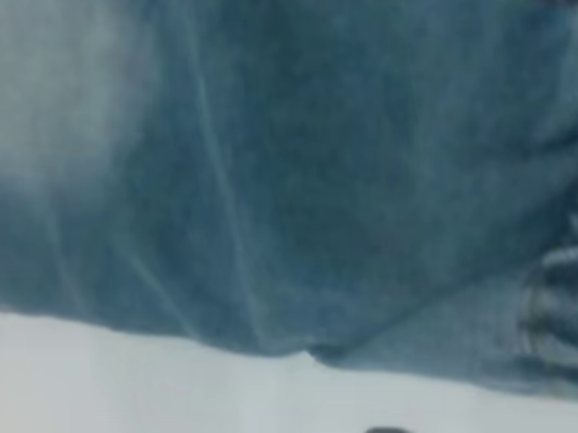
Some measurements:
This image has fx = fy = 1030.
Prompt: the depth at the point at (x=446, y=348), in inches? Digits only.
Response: 10.9

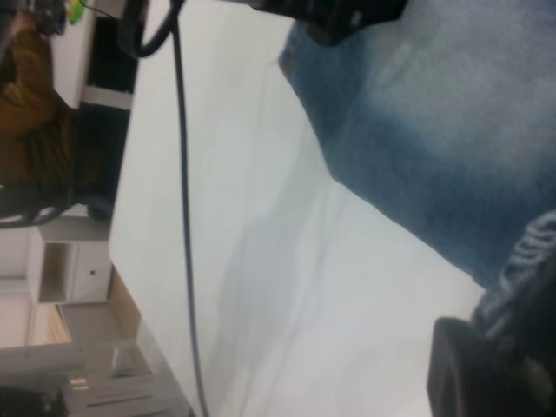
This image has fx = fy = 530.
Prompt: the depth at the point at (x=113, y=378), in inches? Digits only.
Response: 61.2

